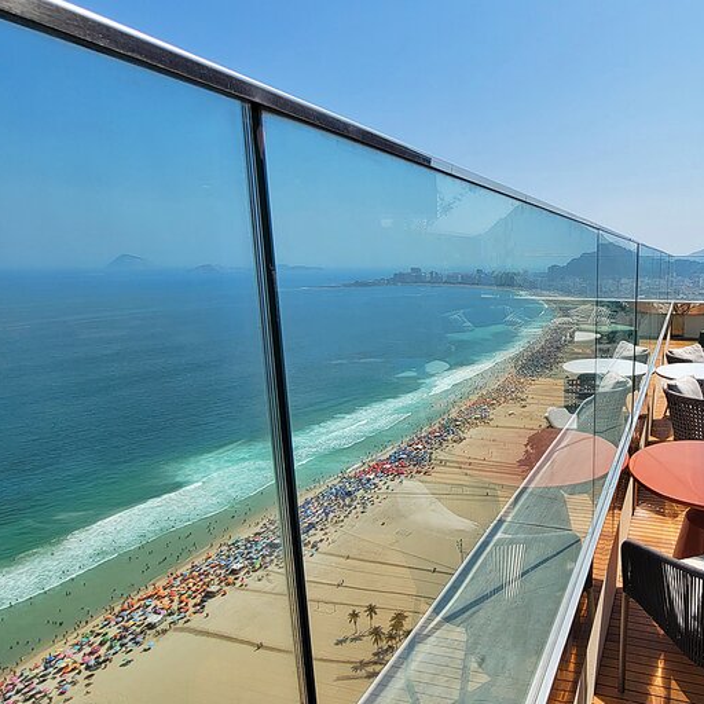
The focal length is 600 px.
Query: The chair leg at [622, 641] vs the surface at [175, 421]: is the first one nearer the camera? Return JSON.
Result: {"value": false}
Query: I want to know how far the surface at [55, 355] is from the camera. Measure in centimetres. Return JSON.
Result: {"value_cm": 114}
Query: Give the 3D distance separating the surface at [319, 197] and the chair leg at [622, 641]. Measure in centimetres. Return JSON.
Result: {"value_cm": 233}
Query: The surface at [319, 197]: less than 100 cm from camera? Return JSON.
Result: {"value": false}
